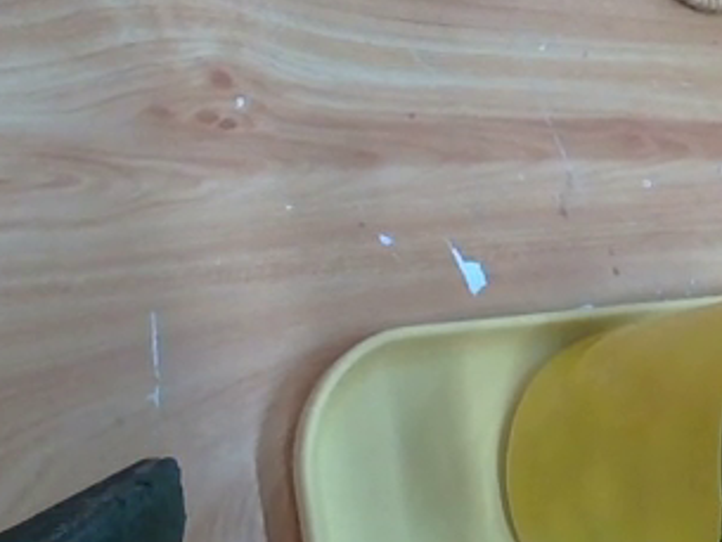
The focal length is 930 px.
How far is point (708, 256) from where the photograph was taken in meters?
0.312

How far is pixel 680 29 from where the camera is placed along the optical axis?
0.327 metres

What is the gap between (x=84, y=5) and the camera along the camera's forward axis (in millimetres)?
229

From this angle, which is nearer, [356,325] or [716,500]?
[716,500]

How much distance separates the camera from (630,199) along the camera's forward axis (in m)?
0.300

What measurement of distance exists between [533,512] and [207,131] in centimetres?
12.8

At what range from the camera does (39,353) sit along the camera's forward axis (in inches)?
8.16

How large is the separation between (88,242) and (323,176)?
63 millimetres

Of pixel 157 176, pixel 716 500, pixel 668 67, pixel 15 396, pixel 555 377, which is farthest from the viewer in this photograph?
pixel 668 67

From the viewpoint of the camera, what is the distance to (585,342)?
25.8 cm

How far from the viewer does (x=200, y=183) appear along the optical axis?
9.16 inches

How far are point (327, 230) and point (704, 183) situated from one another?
0.487ft

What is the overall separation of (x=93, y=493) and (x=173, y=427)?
89 mm

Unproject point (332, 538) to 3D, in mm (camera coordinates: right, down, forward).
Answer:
(-7, 66, 225)

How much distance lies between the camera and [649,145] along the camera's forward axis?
30.9 cm

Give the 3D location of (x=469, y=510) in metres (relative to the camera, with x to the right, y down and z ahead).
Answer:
(0.030, 0.065, 0.245)

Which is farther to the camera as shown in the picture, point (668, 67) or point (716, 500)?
point (668, 67)

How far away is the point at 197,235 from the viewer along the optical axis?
0.753ft

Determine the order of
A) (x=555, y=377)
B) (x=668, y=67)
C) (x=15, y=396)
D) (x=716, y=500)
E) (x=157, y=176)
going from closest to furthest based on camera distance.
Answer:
1. (x=716, y=500)
2. (x=15, y=396)
3. (x=157, y=176)
4. (x=555, y=377)
5. (x=668, y=67)

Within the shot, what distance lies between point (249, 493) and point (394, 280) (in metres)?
0.069

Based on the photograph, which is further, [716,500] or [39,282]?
[39,282]

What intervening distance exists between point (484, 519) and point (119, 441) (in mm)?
99

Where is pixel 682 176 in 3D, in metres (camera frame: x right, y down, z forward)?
(0.110, -0.033, 0.314)
